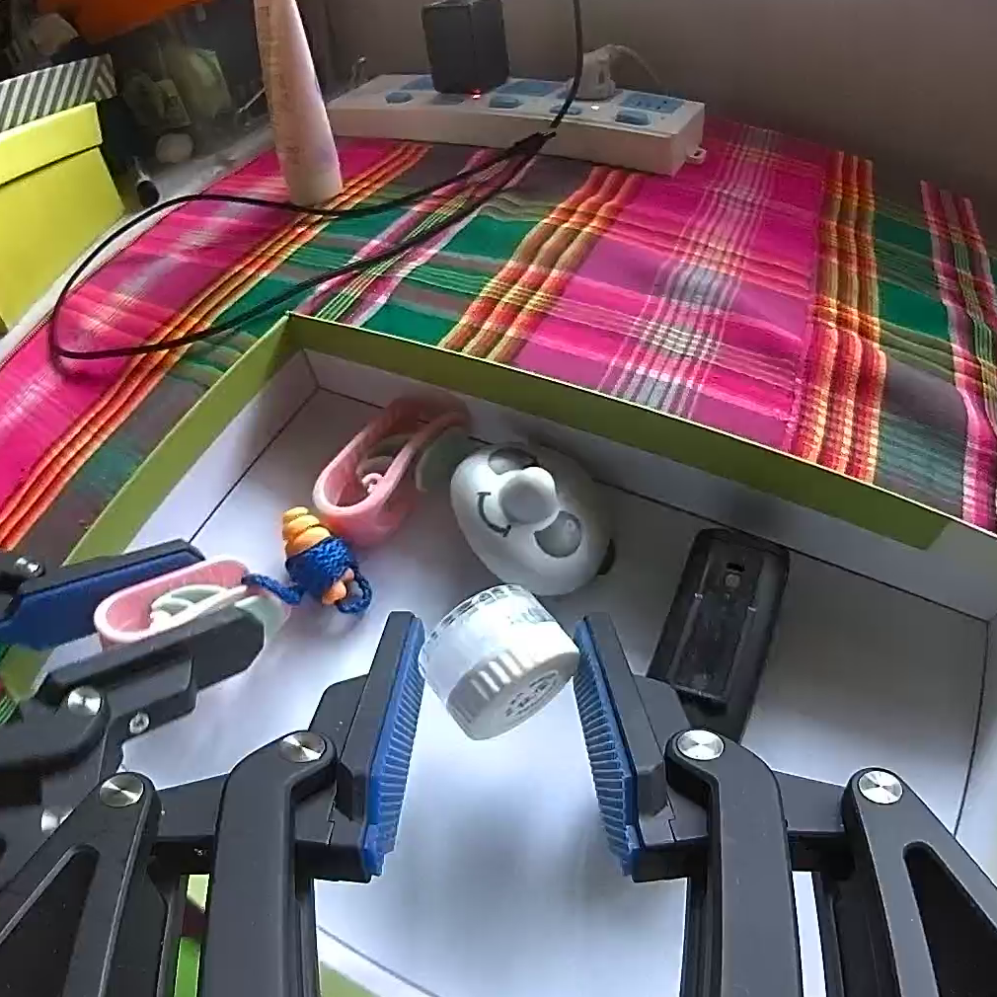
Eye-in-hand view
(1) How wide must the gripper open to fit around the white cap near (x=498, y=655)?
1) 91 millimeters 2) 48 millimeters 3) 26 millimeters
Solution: 3)
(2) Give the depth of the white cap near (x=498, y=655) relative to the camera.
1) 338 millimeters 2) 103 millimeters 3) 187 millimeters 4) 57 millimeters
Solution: 2)
